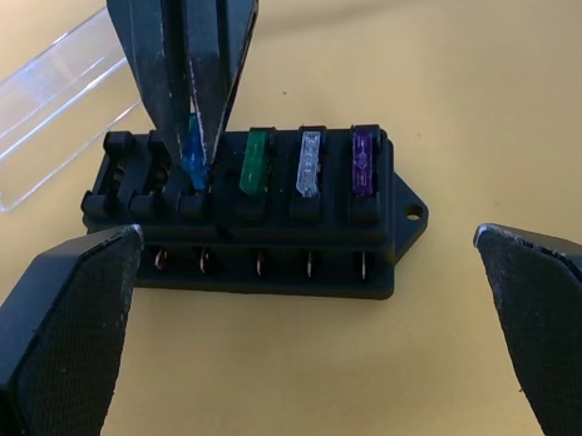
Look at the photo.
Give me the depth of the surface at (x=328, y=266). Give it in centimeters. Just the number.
15.7
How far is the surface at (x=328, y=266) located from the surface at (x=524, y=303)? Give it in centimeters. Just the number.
7.5
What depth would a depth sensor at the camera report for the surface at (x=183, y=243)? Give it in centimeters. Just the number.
15.6
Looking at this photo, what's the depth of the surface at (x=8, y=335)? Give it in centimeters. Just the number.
5.9
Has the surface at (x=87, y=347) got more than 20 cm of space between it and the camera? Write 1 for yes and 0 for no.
0
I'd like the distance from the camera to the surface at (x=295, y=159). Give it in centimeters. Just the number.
15.5
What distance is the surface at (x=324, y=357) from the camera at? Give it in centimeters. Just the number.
14.7
